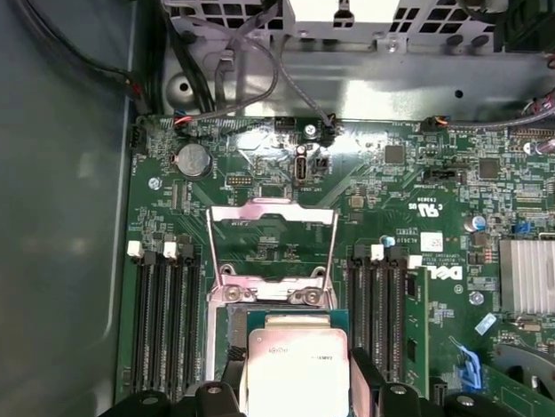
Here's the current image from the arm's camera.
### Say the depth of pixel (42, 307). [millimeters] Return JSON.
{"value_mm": 144}

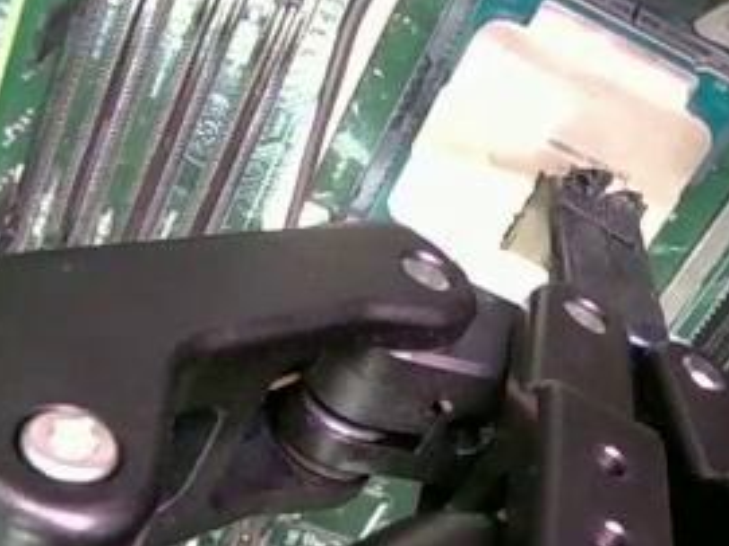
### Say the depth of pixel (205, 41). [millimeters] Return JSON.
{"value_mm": 172}

